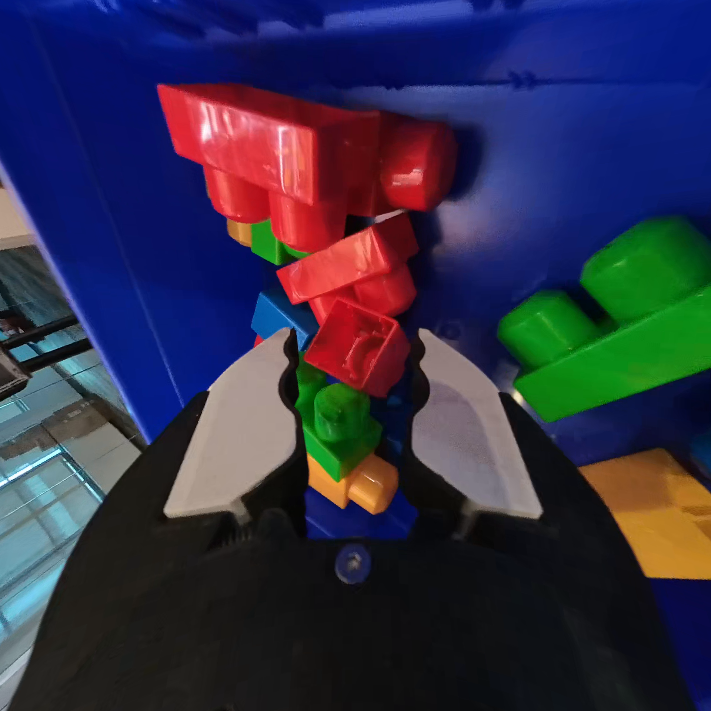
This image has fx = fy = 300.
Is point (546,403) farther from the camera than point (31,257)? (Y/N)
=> N
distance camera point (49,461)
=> 4489 mm
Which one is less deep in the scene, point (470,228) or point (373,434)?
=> point (470,228)
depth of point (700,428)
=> 113 mm
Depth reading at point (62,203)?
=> 115 mm
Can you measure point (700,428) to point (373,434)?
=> 128 mm
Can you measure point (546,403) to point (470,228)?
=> 74 mm
